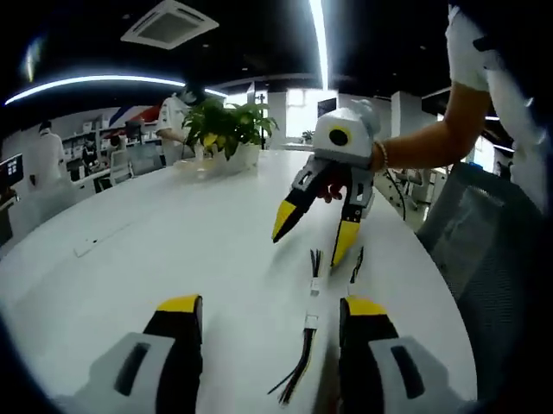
The white tabletop at (155, 241) vs the surface at (251, 264): is the first one nearer the camera?
Options: Yes | No
=> No
What's the depth of the potted plant at (226, 131) in this frame?
Options: 23.3 inches | 39.4 inches
=> 23.3 inches
How far does the camera sit from the surface at (416, 199)?
Options: 99.4 inches | 158.2 inches | 39.2 inches | 62.4 inches
=> 99.4 inches
I'm trying to tell which is farther from the camera, the surface at (274, 105) or the surface at (319, 340).
Options: the surface at (274, 105) | the surface at (319, 340)
=> the surface at (274, 105)
